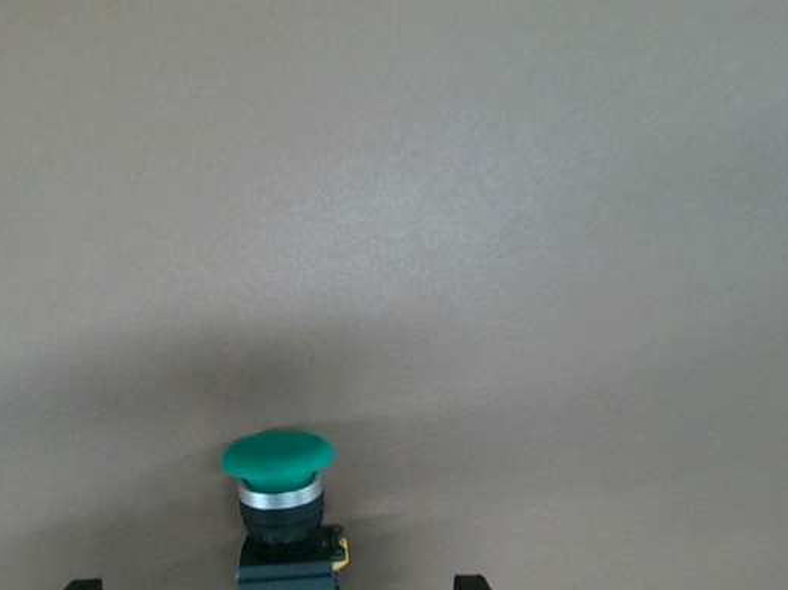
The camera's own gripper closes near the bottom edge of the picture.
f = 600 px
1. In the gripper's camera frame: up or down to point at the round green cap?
Up.
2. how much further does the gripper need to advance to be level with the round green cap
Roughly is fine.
About 0.04 m.
